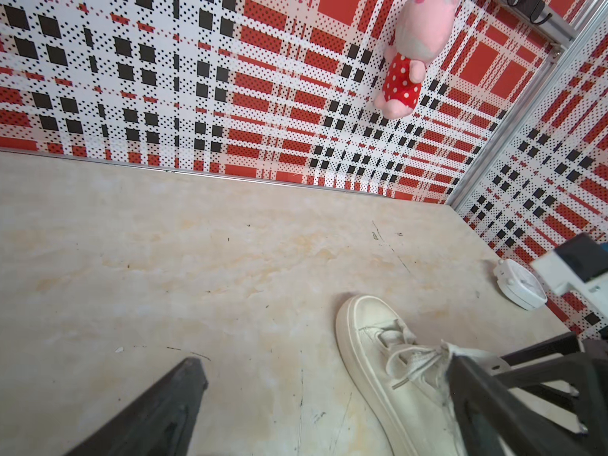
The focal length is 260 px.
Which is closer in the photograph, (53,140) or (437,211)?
(53,140)

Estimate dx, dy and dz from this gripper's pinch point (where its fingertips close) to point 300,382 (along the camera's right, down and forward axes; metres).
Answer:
(-0.011, 0.115, 0.198)

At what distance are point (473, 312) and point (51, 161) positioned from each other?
75.2 cm

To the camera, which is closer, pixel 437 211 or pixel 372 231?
pixel 372 231

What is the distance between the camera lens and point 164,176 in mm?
486

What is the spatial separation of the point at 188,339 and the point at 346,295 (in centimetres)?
22.3

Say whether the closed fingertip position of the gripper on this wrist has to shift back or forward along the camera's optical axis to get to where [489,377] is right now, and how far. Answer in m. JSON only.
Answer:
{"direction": "back", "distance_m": 0.019}

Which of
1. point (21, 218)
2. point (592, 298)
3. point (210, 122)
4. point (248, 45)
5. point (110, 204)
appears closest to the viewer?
point (592, 298)

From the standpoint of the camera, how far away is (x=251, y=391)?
27.5 centimetres

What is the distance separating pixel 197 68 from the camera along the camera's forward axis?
0.449 meters

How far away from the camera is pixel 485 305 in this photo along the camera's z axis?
18.90 inches

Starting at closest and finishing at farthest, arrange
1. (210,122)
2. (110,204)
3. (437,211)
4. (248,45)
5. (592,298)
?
(592,298) → (110,204) → (248,45) → (210,122) → (437,211)

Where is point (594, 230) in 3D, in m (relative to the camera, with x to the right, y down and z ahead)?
(0.637, 0.004, 0.510)

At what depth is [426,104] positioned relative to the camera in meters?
0.595

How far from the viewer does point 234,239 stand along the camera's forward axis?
1.389 ft

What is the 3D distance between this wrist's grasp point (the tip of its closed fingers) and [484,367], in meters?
0.219

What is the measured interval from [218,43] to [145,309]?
15.50 inches

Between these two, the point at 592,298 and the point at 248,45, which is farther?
the point at 248,45

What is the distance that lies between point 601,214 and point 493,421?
735mm

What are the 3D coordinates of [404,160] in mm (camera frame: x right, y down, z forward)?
(282, -175, 692)

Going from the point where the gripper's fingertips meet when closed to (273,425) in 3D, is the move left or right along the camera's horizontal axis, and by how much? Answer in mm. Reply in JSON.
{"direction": "left", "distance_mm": 37}

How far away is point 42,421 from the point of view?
8.79 inches

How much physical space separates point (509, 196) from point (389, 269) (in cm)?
48.4

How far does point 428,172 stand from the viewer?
0.733 meters

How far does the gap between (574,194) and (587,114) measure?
170mm

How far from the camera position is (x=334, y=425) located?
27.1 cm

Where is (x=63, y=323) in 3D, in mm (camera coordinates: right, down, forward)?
(-238, 89, 277)
